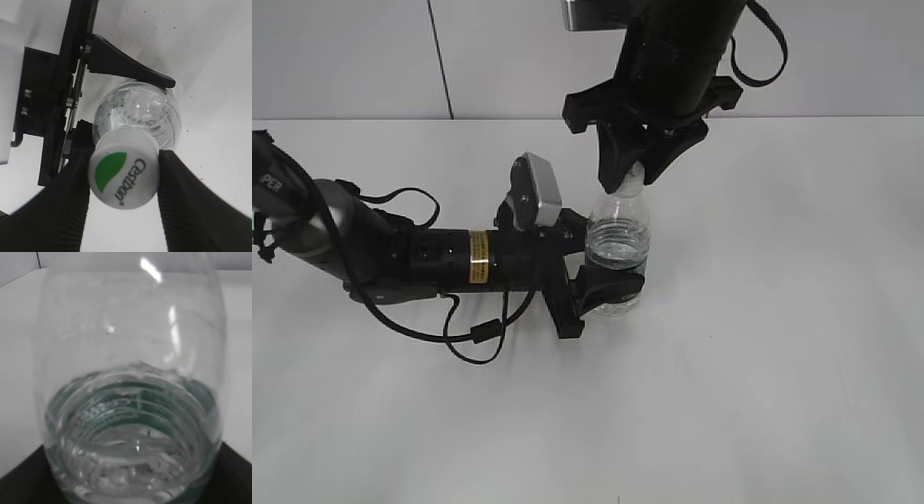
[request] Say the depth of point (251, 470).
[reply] 82 mm
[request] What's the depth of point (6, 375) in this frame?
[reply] 250 mm
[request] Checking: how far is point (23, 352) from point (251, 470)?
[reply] 264 mm
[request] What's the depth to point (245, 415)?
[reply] 193 mm
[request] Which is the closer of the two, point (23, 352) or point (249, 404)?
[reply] Point (249, 404)
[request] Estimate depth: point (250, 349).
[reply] 271 mm
